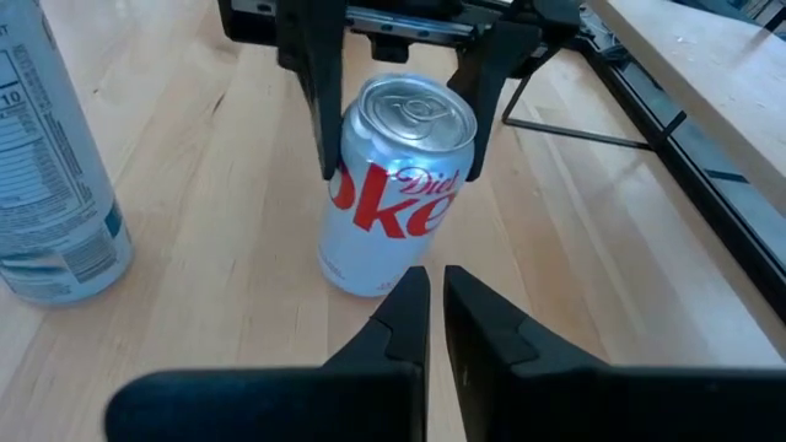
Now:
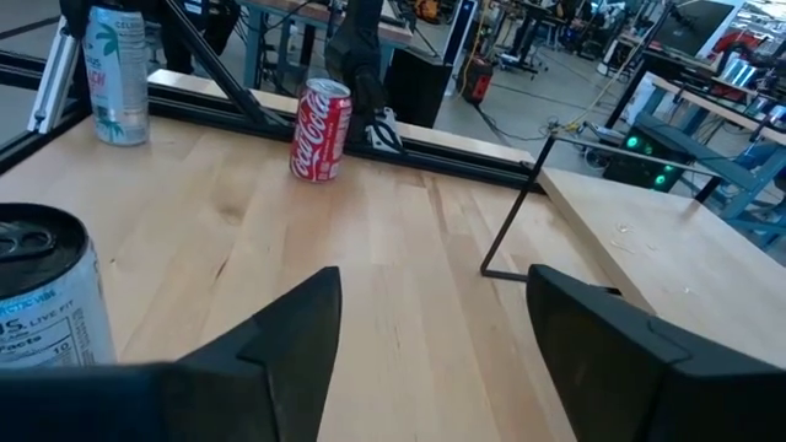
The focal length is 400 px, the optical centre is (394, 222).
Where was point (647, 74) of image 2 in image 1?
out of view
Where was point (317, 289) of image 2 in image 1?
on the gripper
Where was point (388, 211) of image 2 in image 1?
hidden
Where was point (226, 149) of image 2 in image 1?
out of view
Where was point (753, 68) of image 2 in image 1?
out of view
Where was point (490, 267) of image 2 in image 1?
[512, 115]
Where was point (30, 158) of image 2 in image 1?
out of view
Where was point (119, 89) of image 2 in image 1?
out of view
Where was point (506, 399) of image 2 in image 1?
[527, 238]
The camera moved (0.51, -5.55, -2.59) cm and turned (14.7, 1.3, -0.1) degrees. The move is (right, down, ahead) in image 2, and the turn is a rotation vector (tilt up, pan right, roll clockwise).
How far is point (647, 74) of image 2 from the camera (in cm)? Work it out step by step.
Same point in image 1: out of view, so can't triangulate
Depth ≈ 321.7 cm
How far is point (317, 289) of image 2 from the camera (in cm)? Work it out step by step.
Same point in image 1: it moves with the camera, so can't triangulate
Depth ≈ 8.8 cm
